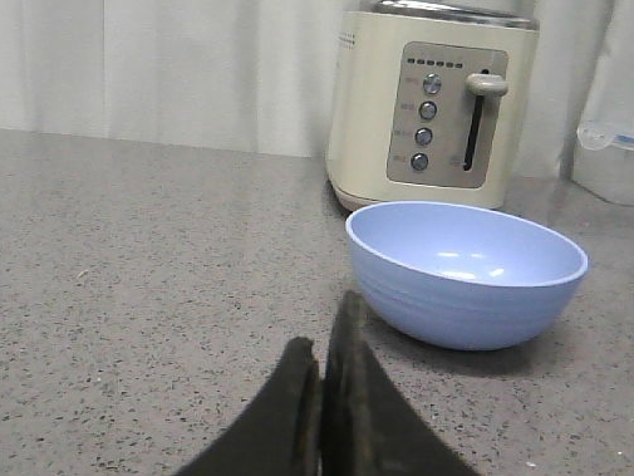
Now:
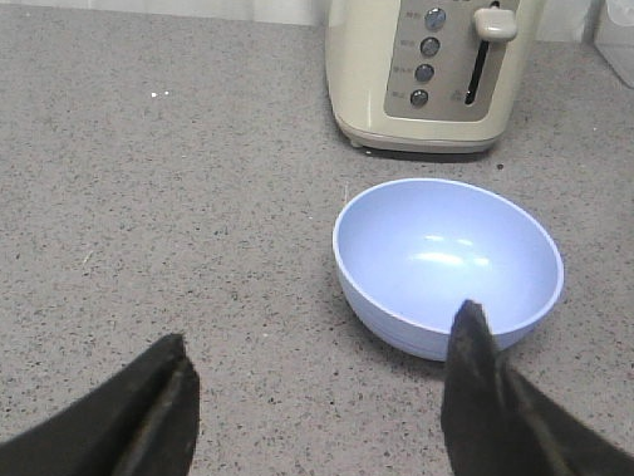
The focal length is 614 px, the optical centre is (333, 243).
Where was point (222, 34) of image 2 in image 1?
[228, 156]
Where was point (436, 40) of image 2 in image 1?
[433, 104]
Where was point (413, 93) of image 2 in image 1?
[414, 157]
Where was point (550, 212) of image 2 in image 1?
hidden
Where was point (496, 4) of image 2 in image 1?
[486, 71]
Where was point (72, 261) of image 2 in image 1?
[65, 276]
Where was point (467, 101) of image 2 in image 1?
[465, 167]
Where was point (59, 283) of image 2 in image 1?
[49, 289]
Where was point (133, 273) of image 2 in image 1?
[130, 286]
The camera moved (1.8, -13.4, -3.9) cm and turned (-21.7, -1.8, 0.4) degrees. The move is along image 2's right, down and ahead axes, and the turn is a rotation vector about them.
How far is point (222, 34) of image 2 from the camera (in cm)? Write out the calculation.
Same point in image 1: (228, 156)
Lens distortion: small
Without the rotation = (228, 156) rotated by (21.7, 1.8, -0.4) degrees = (233, -106)
Parallax in y = -106 - 34 = -140 px
Pixels from centre = -106 - 243 = -349 px
Depth = (focal length * move down - pixels from centre * move ahead) / parallax = (614 * (-13.4) - (-349) * (-3.9)) / (-140) = (-8227.6 - 1361.1) / (-140) = -9588.7 / (-140) = 68.5 cm
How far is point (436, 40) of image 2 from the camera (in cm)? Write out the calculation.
Same point in image 1: (433, 104)
Lens distortion: small
Without the rotation = (433, 104) rotated by (21.7, 1.8, -0.4) degrees = (471, -181)
Parallax in y = -181 - 40 = -221 px
Pixels from centre = -181 - 243 = -424 px
Depth = (focal length * move down - pixels from centre * move ahead) / parallax = (614 * (-13.4) - (-424) * (-3.9)) / (-221) = (-8227.6 - 1653.6) / (-221) = -9881.2 / (-221) = 44.7 cm
